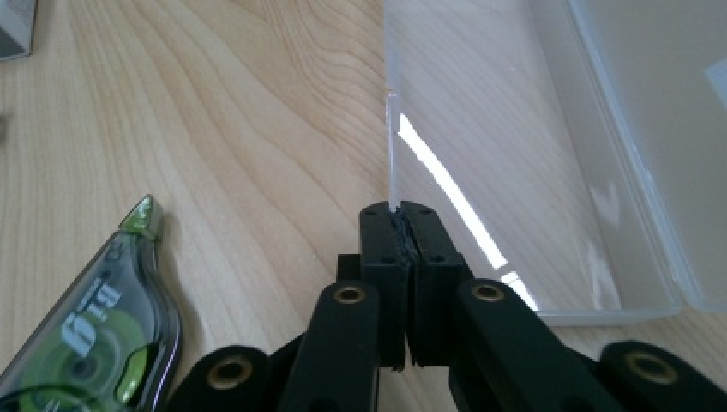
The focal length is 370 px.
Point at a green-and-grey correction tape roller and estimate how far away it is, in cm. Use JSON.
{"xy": [95, 363], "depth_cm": 9.5}
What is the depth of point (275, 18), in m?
0.178
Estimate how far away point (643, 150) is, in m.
0.124
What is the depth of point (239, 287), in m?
0.118
